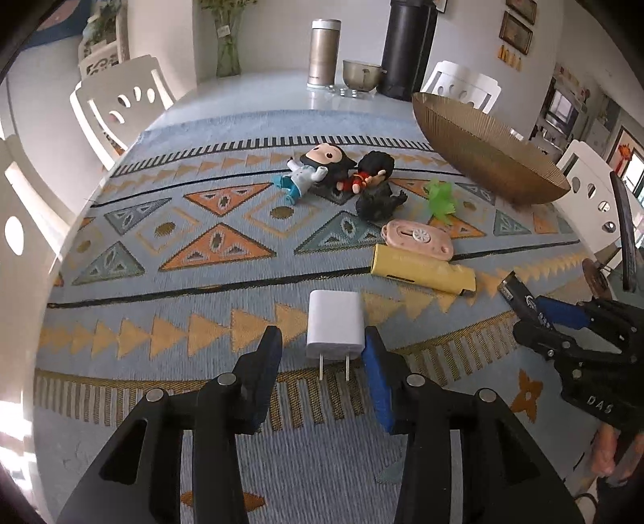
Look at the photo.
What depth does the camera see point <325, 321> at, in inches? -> The camera is 4.4 in from point <325, 321>.
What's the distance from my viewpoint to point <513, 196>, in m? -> Around 0.216 m.
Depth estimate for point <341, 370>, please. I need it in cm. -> That's 12.1 cm.
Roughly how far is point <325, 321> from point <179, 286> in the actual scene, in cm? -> Somewhere around 9.9 cm.
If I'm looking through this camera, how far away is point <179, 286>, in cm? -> 14.2 cm from the camera.
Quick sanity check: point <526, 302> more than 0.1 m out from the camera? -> yes
